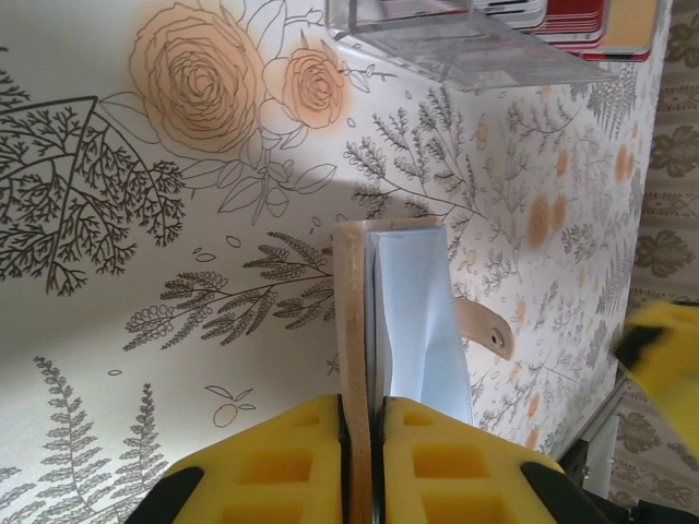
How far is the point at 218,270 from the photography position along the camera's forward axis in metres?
0.132

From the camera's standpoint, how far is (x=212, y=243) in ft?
0.423

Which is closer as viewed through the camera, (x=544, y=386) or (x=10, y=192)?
(x=10, y=192)

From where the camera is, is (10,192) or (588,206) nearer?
(10,192)

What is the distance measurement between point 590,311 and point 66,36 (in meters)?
0.485

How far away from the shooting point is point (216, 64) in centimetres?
12.1

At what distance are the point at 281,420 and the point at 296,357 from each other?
0.271 feet

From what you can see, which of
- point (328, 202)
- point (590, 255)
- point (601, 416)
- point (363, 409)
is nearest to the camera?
point (363, 409)

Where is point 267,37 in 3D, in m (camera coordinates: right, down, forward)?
(-0.027, -0.070, 0.131)

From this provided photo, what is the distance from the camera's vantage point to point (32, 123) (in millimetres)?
94

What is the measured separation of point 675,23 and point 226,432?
73.5 centimetres

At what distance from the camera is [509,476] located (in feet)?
0.195

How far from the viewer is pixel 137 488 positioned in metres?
0.123

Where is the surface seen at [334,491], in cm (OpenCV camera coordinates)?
(-0.3, 3.3, 6.1)

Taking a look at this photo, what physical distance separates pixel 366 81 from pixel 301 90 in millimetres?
33

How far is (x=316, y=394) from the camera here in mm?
170

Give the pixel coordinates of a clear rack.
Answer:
(460,49)

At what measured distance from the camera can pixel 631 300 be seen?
0.628 meters
